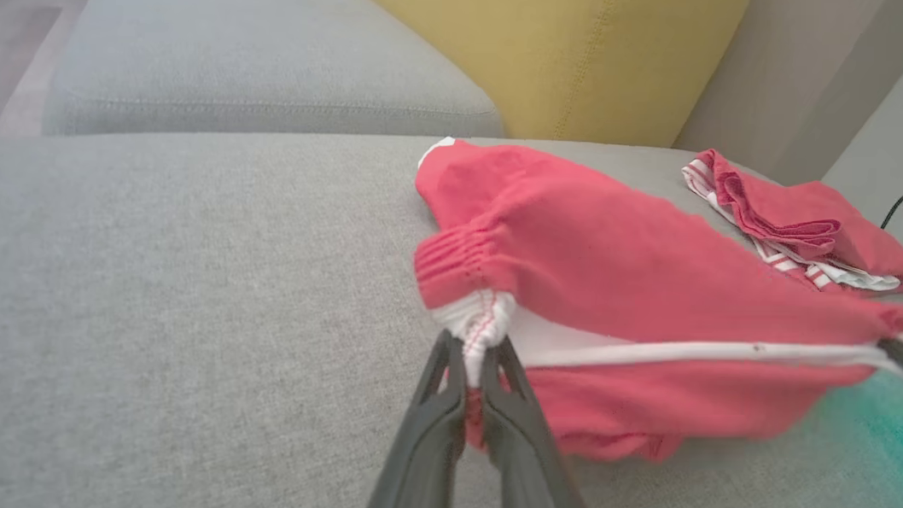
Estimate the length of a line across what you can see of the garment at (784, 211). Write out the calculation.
Real size ≈ 19.0 cm
Opposite edges: (710, 150), (882, 291)
Apparent size = sqrt((882 - 710)^2 + (291 - 150)^2) = 222 px
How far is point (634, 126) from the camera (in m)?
0.667
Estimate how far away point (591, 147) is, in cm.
46.6
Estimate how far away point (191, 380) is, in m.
0.154
